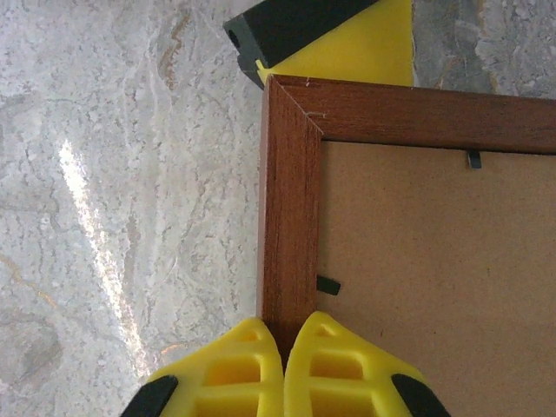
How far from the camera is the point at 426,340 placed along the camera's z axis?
0.109 meters

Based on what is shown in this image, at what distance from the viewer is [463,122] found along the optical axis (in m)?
0.105

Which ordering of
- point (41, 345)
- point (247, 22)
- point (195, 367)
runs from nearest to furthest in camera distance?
point (195, 367) → point (247, 22) → point (41, 345)

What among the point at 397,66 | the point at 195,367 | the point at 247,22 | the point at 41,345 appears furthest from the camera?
the point at 41,345

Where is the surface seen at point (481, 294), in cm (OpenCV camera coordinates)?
(6.7, 2.8, 11.1)

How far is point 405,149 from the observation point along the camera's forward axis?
111 millimetres

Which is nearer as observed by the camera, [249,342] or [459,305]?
[249,342]

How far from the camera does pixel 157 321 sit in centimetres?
14.4

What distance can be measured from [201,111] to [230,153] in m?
0.022

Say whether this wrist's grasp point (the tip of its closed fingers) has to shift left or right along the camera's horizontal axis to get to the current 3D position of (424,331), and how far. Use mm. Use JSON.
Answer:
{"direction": "right", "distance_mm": 46}

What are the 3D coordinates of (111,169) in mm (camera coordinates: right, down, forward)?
(-71, -17, 144)

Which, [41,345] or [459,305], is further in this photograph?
[41,345]

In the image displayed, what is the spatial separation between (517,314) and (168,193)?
0.452 ft

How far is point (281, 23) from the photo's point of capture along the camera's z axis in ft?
0.319

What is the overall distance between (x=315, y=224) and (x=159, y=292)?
0.266 ft

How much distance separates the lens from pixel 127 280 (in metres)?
0.143

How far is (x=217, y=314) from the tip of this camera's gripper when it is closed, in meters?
0.060

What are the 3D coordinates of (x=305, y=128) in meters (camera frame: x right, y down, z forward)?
(0.008, -0.024, 0.102)

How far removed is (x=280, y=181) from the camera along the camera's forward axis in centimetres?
9.9

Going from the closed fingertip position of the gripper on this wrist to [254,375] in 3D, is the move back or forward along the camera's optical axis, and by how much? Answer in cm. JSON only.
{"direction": "back", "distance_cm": 2.1}

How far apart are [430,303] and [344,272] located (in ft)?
0.100

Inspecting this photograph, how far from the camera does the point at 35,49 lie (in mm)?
143

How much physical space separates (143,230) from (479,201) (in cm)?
12.9

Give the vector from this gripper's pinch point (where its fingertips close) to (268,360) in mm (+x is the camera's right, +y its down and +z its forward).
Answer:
(-3, -4, -24)

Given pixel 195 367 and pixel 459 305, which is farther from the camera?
pixel 459 305

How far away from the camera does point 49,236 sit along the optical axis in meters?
0.142

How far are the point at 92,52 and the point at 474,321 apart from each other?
18.1 cm
